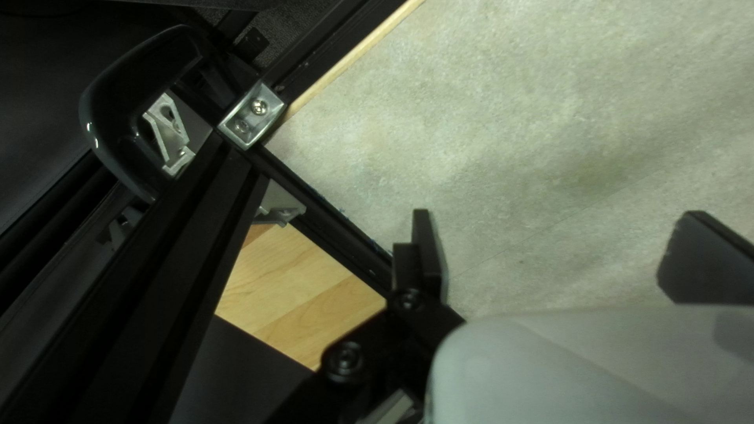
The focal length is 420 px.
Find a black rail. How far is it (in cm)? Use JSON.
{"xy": [330, 220], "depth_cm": 26.7}
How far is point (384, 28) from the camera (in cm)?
20.8
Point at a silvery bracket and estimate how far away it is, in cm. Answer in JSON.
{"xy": [252, 115], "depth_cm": 22.9}
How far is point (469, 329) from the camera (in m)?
0.079
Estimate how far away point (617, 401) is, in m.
0.064
